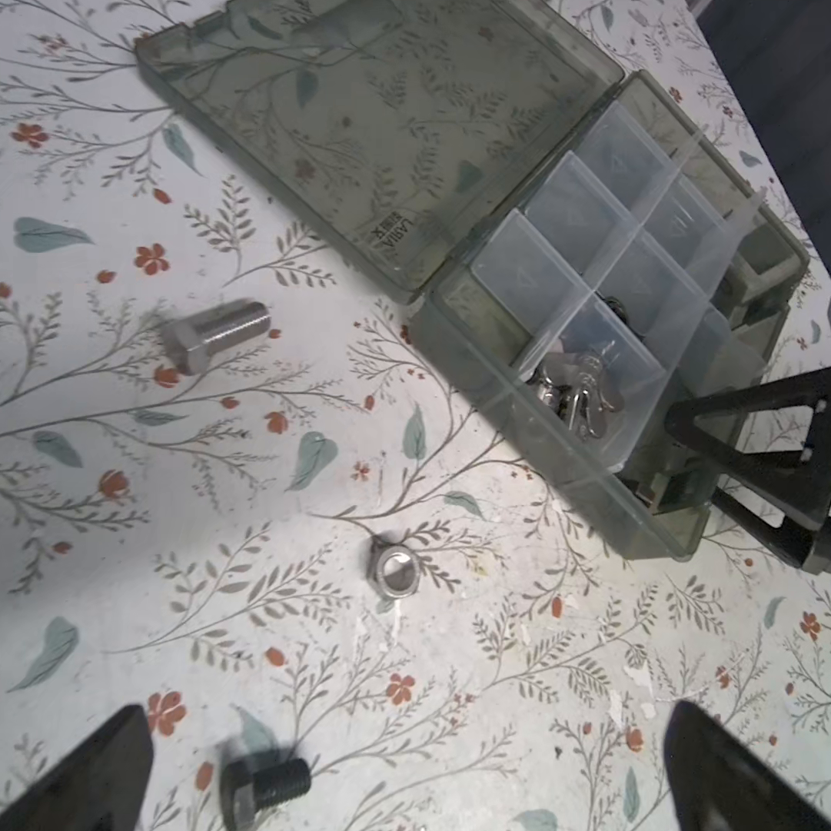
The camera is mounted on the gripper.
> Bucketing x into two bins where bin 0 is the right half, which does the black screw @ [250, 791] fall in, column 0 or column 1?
column 1
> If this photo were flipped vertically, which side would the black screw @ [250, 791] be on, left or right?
left
